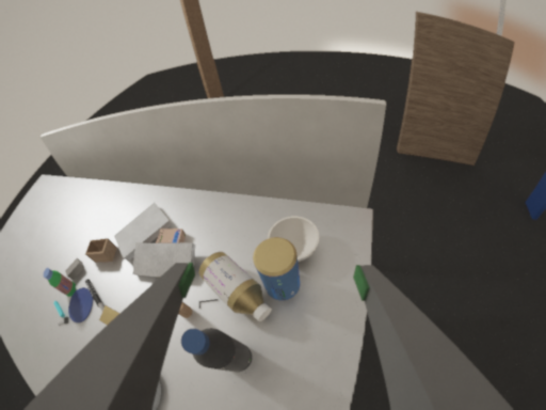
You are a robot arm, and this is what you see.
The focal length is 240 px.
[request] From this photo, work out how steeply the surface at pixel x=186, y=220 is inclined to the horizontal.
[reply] 0 deg
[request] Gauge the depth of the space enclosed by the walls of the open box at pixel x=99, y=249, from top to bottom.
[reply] 1.5 inches
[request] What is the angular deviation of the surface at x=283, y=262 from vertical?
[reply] 89 deg
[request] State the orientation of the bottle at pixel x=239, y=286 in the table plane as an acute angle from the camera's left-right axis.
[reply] 44 deg
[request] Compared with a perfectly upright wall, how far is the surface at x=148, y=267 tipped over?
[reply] 72 deg
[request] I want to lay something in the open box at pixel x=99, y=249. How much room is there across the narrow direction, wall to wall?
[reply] 1.5 inches
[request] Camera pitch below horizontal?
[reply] 48 deg
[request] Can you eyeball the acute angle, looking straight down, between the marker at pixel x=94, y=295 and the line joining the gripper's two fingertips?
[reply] 35 deg
